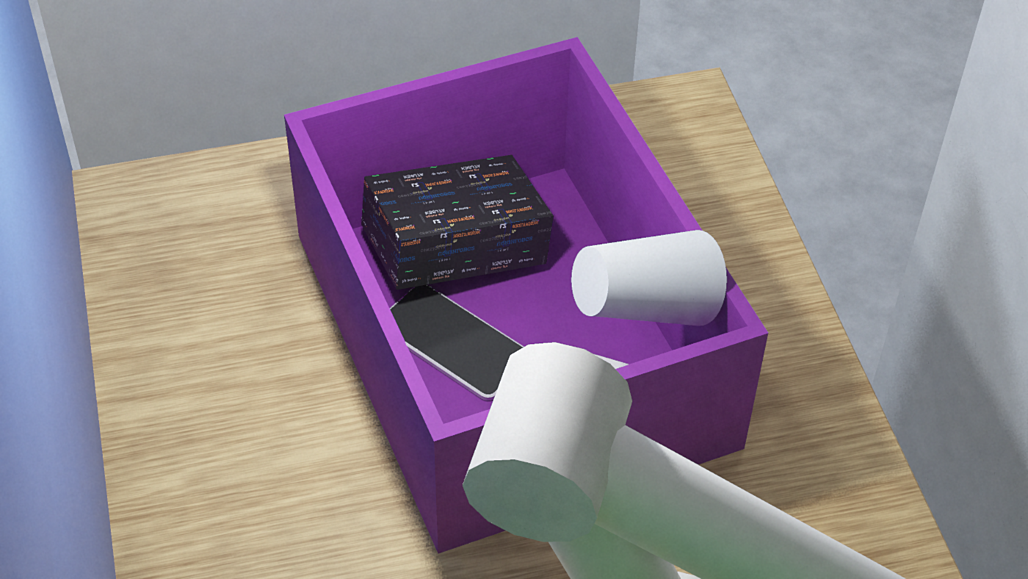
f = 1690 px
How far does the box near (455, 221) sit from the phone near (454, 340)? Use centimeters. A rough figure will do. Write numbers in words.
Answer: Eleven centimetres
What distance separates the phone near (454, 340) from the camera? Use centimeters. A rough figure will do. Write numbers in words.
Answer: One hundred sixty-two centimetres
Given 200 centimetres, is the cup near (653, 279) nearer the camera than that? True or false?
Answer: True
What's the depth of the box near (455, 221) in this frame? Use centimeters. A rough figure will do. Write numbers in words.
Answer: One hundred sixty-one centimetres
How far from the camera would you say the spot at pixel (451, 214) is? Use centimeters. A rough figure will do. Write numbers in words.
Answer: One hundred sixty-two centimetres
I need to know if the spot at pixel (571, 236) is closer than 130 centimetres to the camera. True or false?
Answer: False
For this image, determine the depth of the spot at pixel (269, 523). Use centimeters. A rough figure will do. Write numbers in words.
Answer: One hundred fifty centimetres
